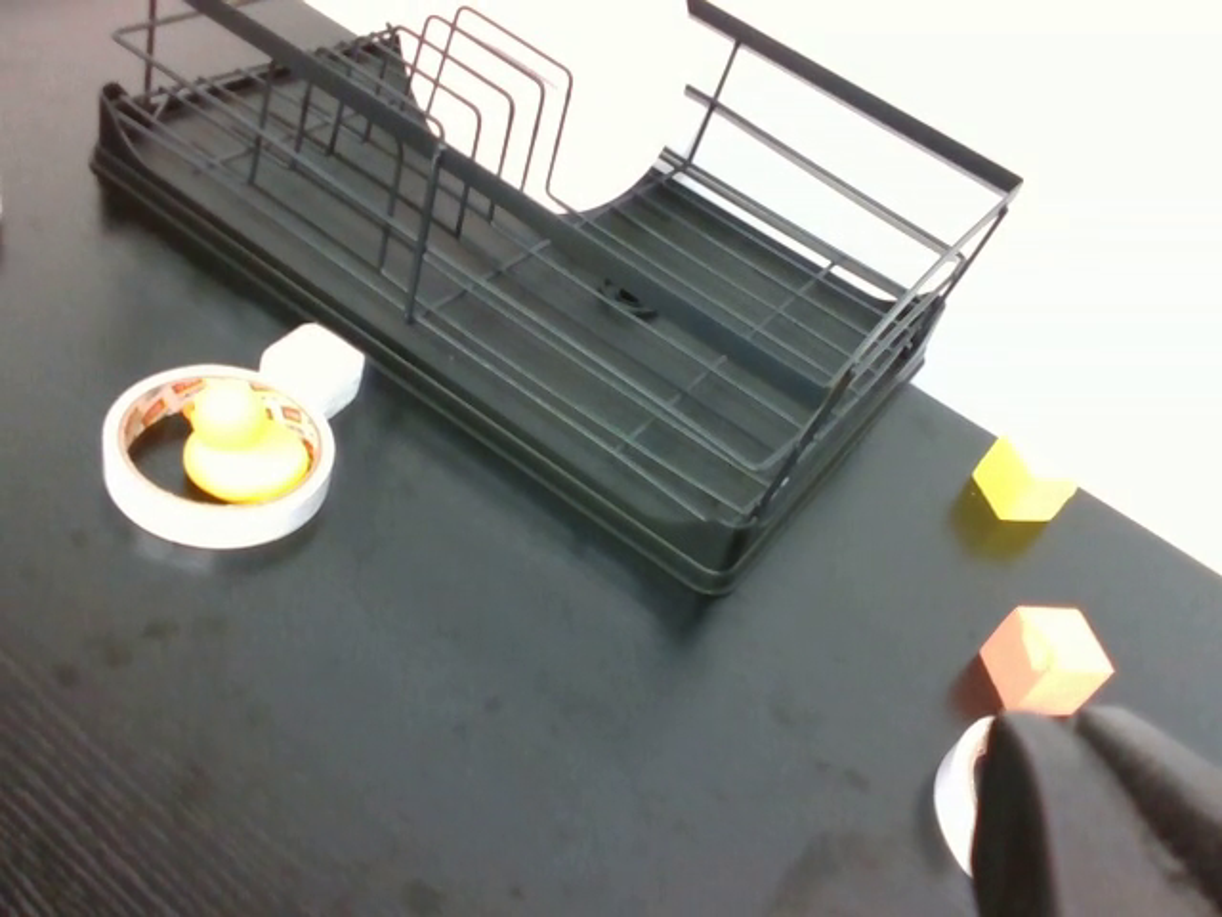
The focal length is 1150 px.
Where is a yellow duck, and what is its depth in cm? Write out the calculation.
Location: (243, 457)
Opposite edges: (192, 404), (279, 495)
Size in pixels = √((279 − 192)² + (495 − 404)²) = 126 px
Real size ≈ 5.3 cm
Distance from the camera = focal length × real size ÷ size in pixels = 1150 × 5.3 ÷ 126 = 48.4 cm
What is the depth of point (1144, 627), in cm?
64.5
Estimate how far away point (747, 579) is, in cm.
57.4
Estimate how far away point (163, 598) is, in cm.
46.6
